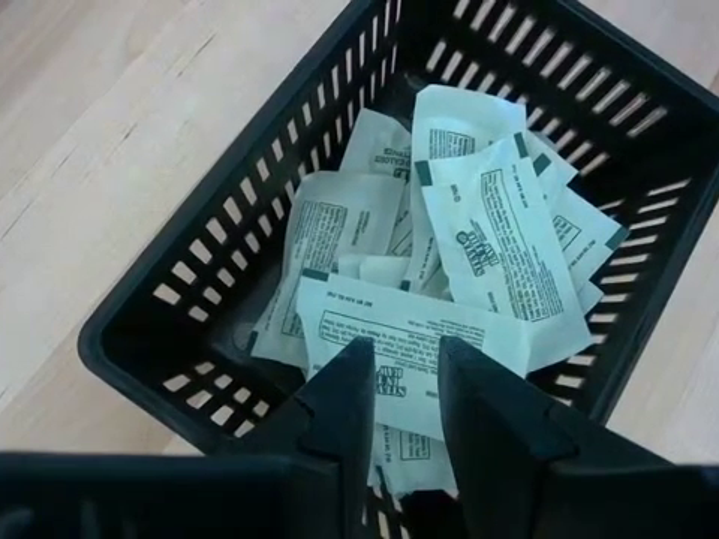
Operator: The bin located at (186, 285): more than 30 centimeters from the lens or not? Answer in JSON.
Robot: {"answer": false}
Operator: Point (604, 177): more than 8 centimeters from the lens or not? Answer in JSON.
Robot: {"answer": true}
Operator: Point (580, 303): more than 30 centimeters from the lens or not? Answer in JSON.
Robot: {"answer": false}
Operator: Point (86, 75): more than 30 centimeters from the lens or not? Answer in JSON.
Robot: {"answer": false}
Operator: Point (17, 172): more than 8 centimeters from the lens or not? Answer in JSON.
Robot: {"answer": true}
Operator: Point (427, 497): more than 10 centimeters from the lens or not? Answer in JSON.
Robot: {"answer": true}
